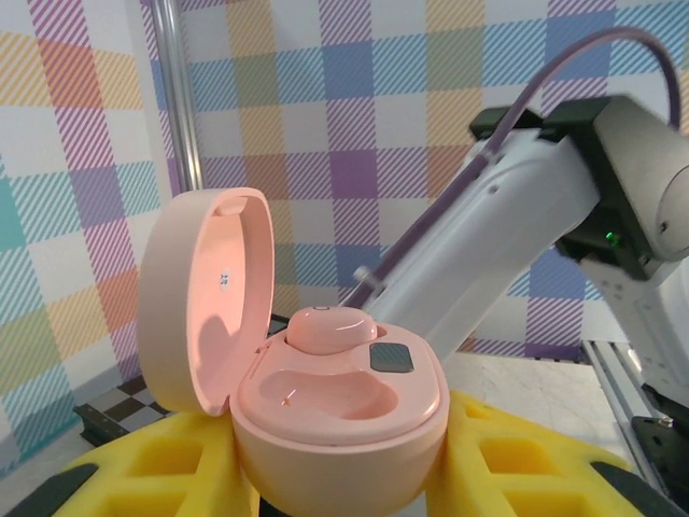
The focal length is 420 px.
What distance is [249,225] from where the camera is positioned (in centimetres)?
9.8

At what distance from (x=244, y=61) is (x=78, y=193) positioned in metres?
0.371

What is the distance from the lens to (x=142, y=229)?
0.761m

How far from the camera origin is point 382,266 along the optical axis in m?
0.224

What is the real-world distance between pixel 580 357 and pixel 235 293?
77.2cm

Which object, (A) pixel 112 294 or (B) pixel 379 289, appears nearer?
(B) pixel 379 289

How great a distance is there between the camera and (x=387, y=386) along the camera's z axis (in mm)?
72

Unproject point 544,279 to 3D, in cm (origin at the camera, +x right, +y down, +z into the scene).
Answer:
(35.2, 3.4, 72.0)

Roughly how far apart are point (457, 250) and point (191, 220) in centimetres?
16.3

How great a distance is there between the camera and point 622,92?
61.5 cm

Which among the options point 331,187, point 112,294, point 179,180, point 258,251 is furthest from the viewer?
point 179,180

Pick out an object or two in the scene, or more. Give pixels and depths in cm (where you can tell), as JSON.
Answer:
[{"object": "small dark grey square", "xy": [387, 357], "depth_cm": 8.4}, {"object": "pink charging case", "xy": [345, 414]}, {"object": "seated earbud", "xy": [327, 326], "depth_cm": 8.8}]

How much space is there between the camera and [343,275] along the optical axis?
83.7 cm

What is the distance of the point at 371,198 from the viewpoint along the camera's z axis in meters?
0.775

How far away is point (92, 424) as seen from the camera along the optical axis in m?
0.532

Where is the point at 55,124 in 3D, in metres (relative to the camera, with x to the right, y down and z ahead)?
(-0.401, -0.192, 0.592)

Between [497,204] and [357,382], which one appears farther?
[497,204]

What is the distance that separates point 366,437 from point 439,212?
0.596 feet
